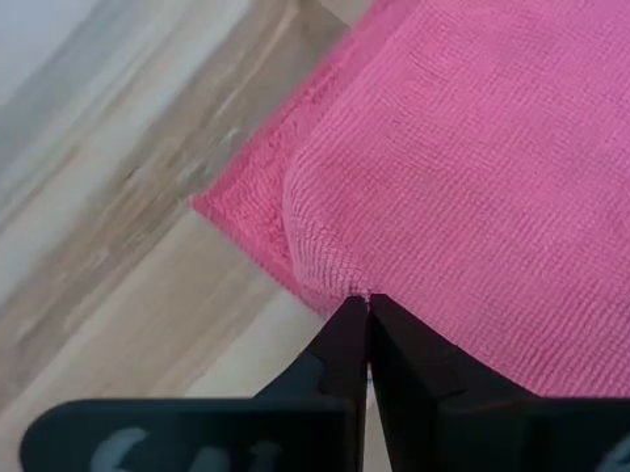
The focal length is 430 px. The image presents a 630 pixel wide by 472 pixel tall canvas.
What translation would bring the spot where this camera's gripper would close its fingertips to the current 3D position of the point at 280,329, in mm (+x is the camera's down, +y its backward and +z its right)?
(11, -31, -24)

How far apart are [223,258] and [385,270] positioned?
0.181ft

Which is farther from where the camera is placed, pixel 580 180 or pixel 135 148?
pixel 135 148

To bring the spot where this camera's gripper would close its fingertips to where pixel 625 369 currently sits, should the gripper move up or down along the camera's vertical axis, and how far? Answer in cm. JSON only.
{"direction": "down", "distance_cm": 1.9}

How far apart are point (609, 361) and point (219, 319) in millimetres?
121

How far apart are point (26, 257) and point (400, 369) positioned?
0.149m

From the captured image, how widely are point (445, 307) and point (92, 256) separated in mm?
123

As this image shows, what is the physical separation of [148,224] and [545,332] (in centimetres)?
13.5

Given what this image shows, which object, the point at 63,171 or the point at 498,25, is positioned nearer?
the point at 498,25

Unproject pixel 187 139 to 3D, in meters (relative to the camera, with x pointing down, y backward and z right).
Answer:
(-0.035, -0.155, -0.046)

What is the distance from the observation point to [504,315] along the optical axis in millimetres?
127

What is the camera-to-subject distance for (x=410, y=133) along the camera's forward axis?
5.46 inches

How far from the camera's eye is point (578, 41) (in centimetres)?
13.6

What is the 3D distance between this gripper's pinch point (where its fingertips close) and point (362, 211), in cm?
3.8

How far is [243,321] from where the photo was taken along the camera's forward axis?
5.61 inches

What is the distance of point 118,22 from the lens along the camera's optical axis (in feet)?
0.546

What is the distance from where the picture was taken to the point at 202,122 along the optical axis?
6.10 inches

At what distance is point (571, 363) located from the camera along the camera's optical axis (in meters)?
0.122

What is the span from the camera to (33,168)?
6.42 inches

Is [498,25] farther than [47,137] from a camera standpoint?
No

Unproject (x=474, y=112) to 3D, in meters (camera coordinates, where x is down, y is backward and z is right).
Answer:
(-0.040, -0.137, 0.052)

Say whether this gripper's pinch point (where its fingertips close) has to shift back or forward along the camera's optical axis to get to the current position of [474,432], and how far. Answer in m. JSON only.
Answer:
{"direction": "back", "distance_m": 0.064}

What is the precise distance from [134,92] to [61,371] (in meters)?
0.105

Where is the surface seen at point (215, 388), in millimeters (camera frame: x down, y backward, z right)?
(51, -141, -33)

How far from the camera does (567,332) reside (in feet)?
0.407
